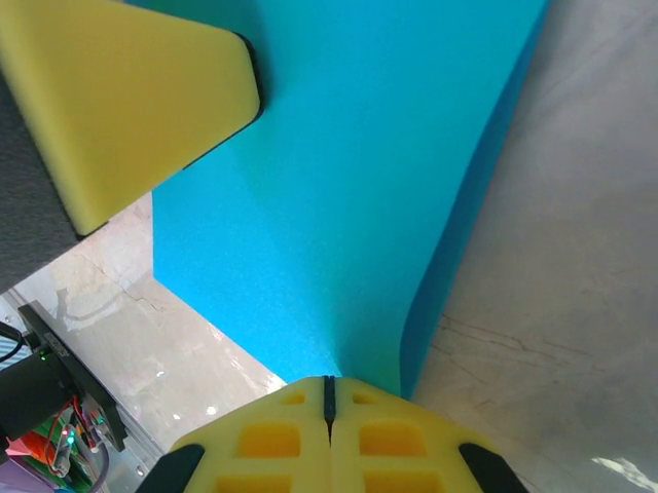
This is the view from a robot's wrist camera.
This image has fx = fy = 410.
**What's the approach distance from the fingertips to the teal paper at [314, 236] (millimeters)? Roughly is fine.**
~11 millimeters

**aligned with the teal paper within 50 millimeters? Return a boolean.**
true

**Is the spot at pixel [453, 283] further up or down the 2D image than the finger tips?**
up

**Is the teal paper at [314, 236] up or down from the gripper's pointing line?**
up

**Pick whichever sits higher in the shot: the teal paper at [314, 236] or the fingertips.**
the teal paper at [314, 236]

